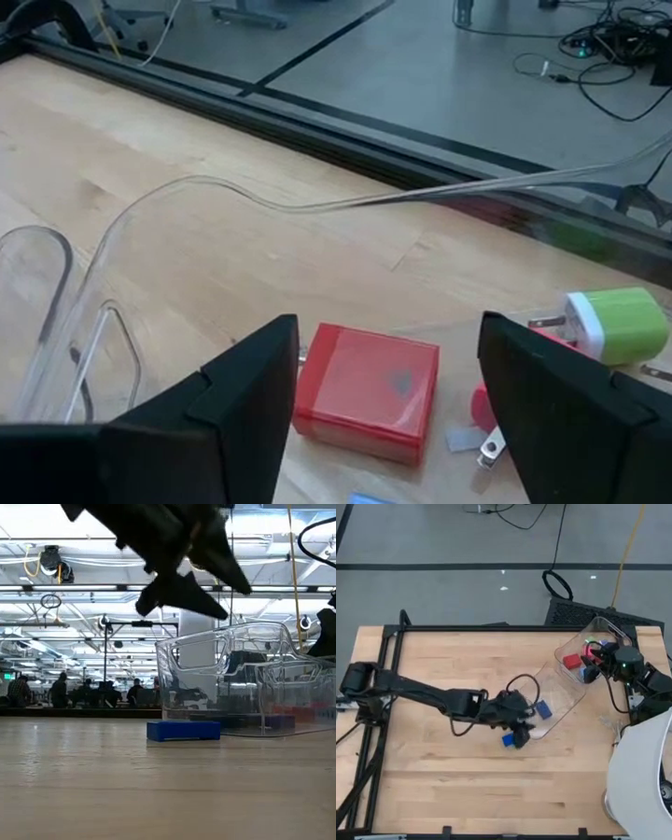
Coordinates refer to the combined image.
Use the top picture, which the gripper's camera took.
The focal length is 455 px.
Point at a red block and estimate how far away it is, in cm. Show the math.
Pixel: (365, 389)
Opposite edges: (353, 450), (379, 333)
Span in the image = sqrt((379 - 353)**2 + (450 - 333)**2) = 120 px
Physical span ~ 4.9 cm
Distance = focal length * physical span / span in the image = 455 * 4.9 / 120 = 18.6 cm
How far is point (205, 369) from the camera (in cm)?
7.6
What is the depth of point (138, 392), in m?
0.230
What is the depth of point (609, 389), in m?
0.067
